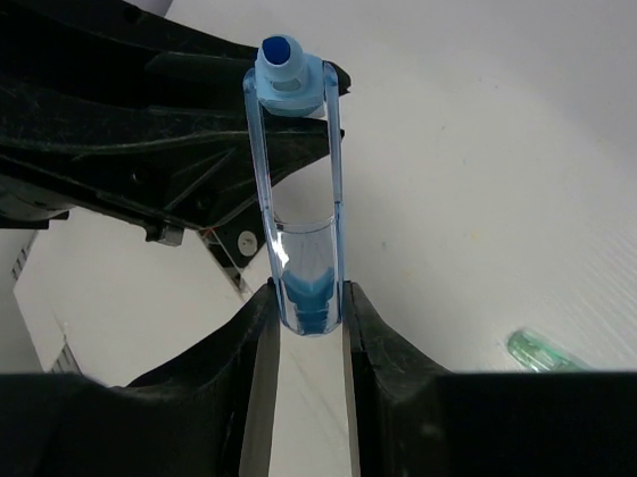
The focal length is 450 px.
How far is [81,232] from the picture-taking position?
0.769 metres

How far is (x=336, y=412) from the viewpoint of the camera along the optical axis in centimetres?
46.5

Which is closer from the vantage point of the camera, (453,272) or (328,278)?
(328,278)

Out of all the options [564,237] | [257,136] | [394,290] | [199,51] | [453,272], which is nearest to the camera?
[257,136]

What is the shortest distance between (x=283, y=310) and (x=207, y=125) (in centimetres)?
6.8

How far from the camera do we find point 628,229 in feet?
1.022

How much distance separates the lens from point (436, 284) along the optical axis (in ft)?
1.305

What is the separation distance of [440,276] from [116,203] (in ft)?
0.945

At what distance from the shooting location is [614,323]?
31.8cm

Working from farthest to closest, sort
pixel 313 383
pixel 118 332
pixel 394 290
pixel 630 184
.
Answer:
pixel 118 332
pixel 313 383
pixel 394 290
pixel 630 184

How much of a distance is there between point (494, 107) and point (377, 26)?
5.70 inches

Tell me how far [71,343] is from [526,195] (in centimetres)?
77.9

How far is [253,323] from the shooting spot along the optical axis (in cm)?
10.5

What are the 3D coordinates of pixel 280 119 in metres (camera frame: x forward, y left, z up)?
(0.136, 0.012, 0.036)

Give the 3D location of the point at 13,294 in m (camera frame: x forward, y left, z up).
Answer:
(0.948, 0.640, -0.118)

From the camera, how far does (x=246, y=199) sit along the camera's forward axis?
0.635ft

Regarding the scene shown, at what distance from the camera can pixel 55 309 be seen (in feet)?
2.724

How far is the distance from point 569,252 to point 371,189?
181 mm

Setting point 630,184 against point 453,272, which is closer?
point 630,184

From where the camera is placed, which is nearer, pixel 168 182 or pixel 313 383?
pixel 168 182

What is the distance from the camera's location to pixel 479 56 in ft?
1.215

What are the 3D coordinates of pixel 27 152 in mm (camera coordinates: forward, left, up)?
(156, 100, 30)

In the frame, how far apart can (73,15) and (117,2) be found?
16 mm
